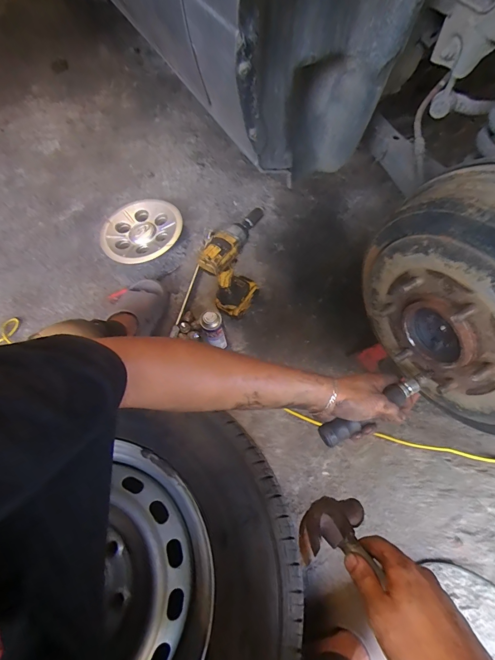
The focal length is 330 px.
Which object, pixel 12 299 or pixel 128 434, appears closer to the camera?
pixel 128 434

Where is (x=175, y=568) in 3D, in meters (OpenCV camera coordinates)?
(-0.110, 0.361, 0.497)

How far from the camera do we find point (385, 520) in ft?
2.23

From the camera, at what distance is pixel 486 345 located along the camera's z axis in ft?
1.13

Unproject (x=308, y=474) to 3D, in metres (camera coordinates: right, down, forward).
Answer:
(0.134, 0.317, 0.719)

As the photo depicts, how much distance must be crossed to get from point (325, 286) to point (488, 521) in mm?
636

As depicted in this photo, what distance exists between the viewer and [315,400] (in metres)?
0.39

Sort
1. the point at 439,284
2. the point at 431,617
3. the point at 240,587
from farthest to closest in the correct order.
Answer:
the point at 240,587, the point at 439,284, the point at 431,617

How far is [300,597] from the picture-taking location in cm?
48.2

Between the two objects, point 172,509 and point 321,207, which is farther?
point 321,207

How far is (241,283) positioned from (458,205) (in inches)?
22.76

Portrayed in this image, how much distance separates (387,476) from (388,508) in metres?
0.06

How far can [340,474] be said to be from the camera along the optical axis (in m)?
0.72

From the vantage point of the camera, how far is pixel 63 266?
103.7cm

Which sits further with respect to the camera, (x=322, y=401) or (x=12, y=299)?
(x=12, y=299)

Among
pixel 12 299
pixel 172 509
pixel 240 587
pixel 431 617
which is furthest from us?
pixel 12 299

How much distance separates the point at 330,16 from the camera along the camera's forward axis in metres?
0.45

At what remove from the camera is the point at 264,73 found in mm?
486

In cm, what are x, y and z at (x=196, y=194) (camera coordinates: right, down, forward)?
(-17.9, -48.0, 115.9)

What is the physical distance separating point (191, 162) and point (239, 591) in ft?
4.22

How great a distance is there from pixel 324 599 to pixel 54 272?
111.3 cm

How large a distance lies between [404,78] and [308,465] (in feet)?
2.83

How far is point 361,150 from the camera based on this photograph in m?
1.13
